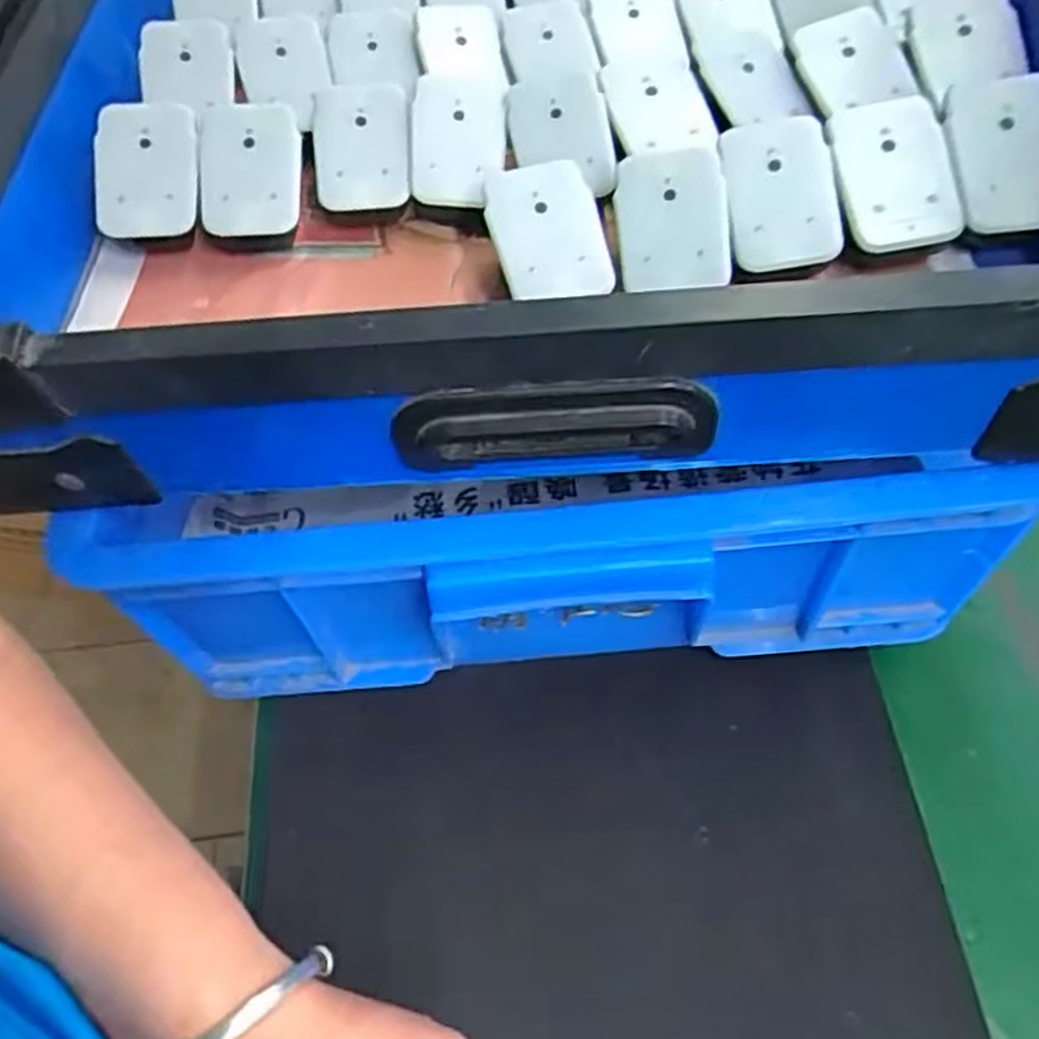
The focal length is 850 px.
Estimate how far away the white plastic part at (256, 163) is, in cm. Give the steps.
Opposite edges: (249, 103), (249, 240)
Real span ≈ 6.3 cm
Span in pixels = 240 − 103 = 137 px
Distance from the camera = focal length × real span ÷ span in pixels = 850 × 6.3 ÷ 137 = 39.1 cm
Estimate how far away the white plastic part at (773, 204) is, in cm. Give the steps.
Opposite edges: (771, 120), (793, 270)
Real span ≈ 6.3 cm
Span in pixels = √((793 − 771)² + (270 − 120)²) = 152 px
Distance from the camera = focal length × real span ÷ span in pixels = 850 × 6.3 ÷ 152 = 35.2 cm
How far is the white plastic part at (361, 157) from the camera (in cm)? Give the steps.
Opposite edges: (360, 84), (360, 213)
Real span ≈ 6.1 cm
Span in pixels = 213 − 84 = 129 px
Distance from the camera = focal length × real span ÷ span in pixels = 850 × 6.1 ÷ 129 = 40.2 cm
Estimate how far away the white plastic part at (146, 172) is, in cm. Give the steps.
Opposite edges: (146, 103), (146, 240)
Real span ≈ 6.2 cm
Span in pixels = 240 − 103 = 137 px
Distance from the camera = focal length × real span ÷ span in pixels = 850 × 6.2 ÷ 137 = 38.5 cm
